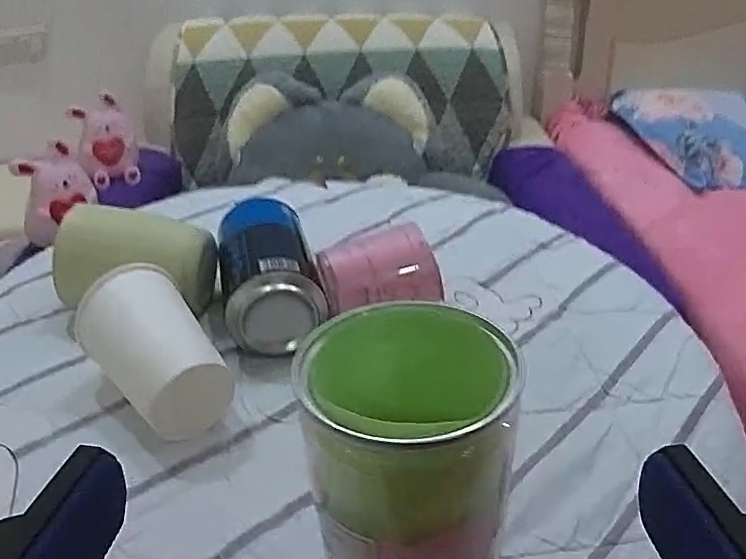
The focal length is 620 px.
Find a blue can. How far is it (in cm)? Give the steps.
Pixel: (265, 260)
Edges: (223, 291), (313, 262)
Size in pixels = sqrt((313 - 223)^2 + (291 - 262)^2) = 95 px
Real size: about 5.9 cm
Depth = focal length * real size / size in pixels = 620 * 5.9 / 95 = 38.5 cm
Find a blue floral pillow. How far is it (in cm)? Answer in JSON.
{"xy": [714, 137], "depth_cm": 106.9}
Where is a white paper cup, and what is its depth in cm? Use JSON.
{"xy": [136, 324], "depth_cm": 31.4}
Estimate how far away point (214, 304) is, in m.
0.436
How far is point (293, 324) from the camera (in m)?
0.377
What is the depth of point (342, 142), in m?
1.036
